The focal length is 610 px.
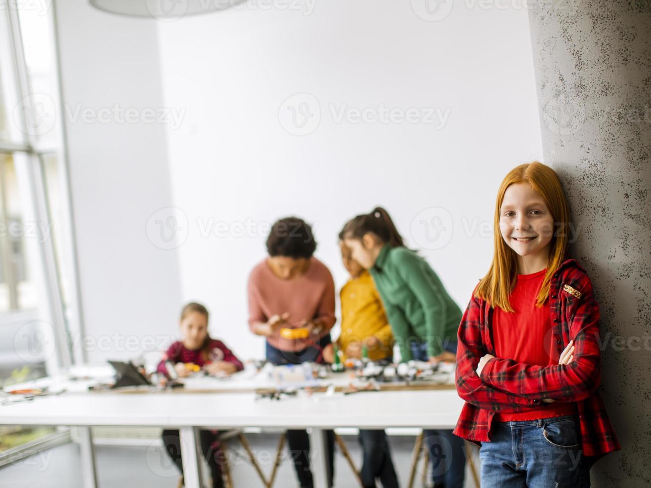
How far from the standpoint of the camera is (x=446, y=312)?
368 cm

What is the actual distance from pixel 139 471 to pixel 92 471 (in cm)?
160

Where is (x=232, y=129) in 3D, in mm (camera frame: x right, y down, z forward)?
(-845, -1041, 5515)

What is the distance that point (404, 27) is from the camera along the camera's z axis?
4.96m

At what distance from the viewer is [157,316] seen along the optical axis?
226 inches

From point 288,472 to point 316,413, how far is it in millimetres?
2104

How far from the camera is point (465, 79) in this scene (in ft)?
15.7

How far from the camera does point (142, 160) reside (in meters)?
5.63

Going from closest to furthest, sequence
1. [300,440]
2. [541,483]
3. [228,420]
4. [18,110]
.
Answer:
[541,483] → [228,420] → [300,440] → [18,110]

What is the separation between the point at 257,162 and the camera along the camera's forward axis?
5.46 metres

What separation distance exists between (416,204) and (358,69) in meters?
1.25

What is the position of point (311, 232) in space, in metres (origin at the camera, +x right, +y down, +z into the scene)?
(-0.10, -0.08, 4.22)

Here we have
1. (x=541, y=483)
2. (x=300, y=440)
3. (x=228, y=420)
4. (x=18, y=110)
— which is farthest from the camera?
(x=18, y=110)

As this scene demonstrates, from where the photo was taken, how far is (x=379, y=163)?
5.08m

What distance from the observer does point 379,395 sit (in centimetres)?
282

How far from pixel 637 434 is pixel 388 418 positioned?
2.97 feet

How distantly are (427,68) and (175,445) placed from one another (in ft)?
11.1

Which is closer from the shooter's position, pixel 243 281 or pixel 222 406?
pixel 222 406

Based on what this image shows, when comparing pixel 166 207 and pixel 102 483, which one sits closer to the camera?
pixel 102 483

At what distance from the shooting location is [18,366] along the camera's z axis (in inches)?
216

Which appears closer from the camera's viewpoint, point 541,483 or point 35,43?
point 541,483

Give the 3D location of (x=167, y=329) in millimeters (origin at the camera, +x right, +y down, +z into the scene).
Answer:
(-1491, 804, 5720)

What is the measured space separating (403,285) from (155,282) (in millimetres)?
3000
